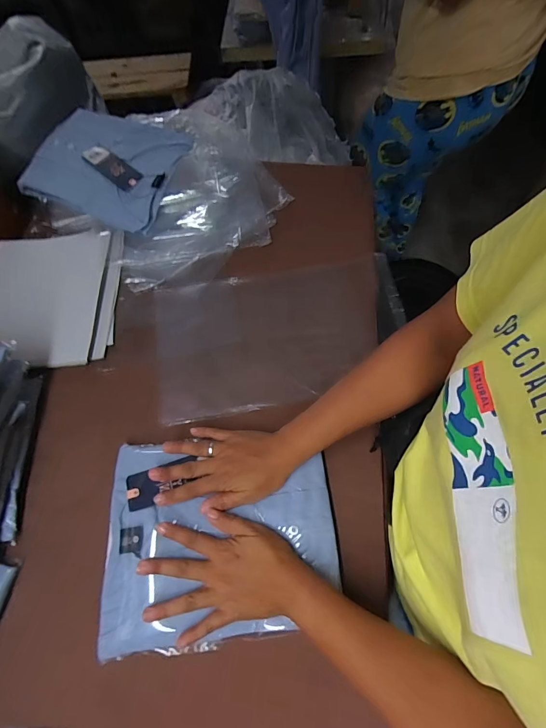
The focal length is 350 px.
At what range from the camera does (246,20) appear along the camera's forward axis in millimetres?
1066

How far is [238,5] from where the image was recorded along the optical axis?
1.084 m

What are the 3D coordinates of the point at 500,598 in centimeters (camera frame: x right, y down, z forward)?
(11.2, 11.5, 17.2)

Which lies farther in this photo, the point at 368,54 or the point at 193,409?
the point at 368,54

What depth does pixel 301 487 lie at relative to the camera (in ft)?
1.378

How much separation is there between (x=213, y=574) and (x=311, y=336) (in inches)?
13.47

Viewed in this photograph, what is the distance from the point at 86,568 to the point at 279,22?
1.171 m

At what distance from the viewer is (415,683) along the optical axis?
0.863ft

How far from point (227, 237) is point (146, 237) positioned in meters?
0.144

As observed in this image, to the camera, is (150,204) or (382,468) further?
(150,204)

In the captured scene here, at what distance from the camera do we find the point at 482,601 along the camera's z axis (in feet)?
0.594

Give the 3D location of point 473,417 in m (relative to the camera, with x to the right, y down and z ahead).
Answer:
(0.129, 0.034, 0.226)

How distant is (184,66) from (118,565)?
6.256ft

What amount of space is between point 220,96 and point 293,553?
0.967 metres

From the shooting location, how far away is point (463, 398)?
0.234 meters

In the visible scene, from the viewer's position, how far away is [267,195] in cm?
66.4

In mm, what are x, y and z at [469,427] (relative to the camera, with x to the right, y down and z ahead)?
(128, 41, 227)

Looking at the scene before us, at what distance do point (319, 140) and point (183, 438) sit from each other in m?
0.716

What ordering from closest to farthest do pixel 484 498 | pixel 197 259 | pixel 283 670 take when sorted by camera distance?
pixel 484 498 → pixel 283 670 → pixel 197 259

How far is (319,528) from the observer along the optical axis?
0.402 metres

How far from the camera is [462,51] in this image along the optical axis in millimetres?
717

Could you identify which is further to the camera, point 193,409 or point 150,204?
point 150,204

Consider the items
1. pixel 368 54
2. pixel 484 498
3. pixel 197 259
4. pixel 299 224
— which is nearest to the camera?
pixel 484 498
